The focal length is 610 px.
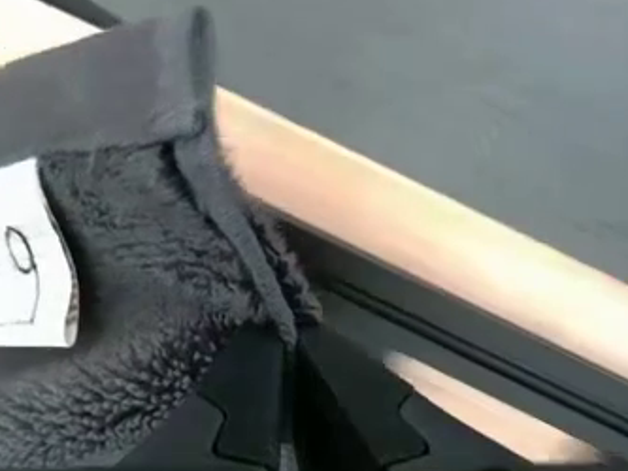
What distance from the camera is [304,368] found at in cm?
8.6

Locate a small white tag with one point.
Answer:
(16,255)

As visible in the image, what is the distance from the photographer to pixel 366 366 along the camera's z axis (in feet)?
0.27

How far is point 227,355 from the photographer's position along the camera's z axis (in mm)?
84

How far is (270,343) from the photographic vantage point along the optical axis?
0.09 m

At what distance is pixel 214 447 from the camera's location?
0.06 m

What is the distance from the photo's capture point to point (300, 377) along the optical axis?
0.09 m
